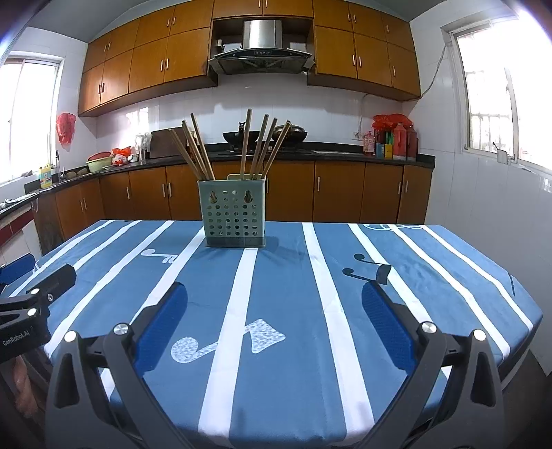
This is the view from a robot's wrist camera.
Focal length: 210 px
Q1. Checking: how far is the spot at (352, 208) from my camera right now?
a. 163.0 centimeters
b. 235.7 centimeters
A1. a

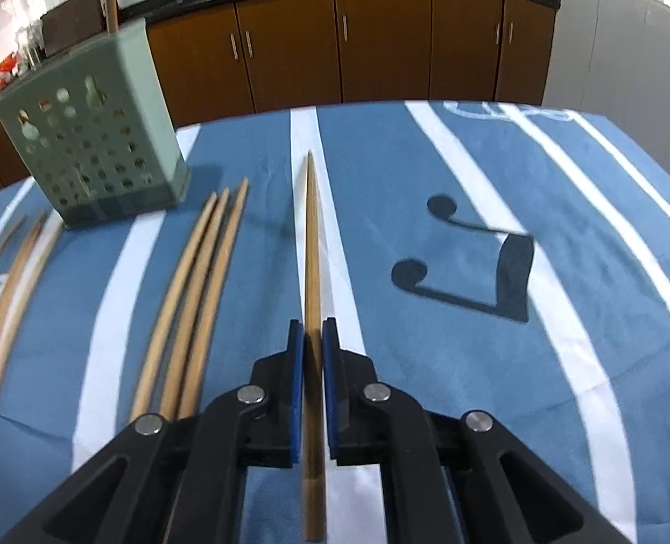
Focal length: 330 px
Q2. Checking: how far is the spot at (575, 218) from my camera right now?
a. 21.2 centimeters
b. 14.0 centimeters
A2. a

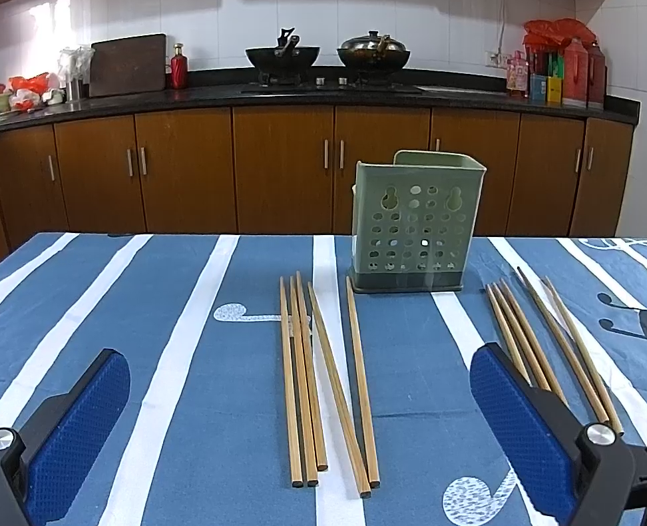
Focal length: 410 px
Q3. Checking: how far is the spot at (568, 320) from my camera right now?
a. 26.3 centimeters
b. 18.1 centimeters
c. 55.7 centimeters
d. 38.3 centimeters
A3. d

